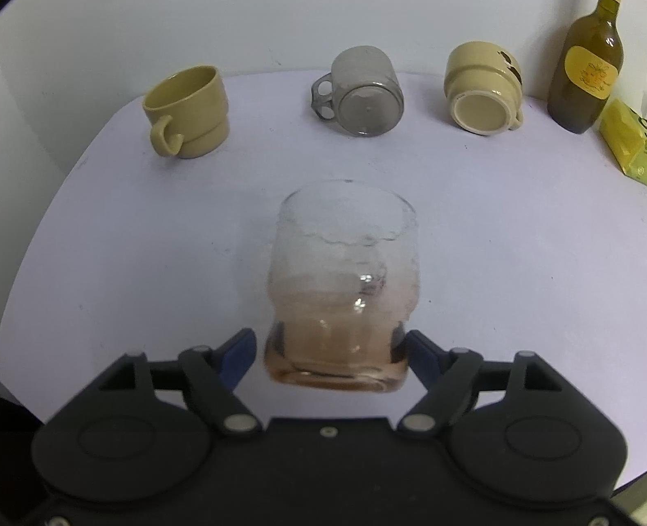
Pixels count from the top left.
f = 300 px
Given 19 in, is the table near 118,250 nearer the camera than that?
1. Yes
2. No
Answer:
1. Yes
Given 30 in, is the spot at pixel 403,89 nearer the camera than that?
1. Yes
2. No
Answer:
1. Yes
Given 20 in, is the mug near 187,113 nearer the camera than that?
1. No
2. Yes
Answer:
2. Yes
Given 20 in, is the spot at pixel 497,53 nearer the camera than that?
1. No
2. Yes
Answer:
2. Yes
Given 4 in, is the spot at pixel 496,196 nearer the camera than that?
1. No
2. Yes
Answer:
1. No
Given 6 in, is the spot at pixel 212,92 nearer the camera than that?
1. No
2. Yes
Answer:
1. No
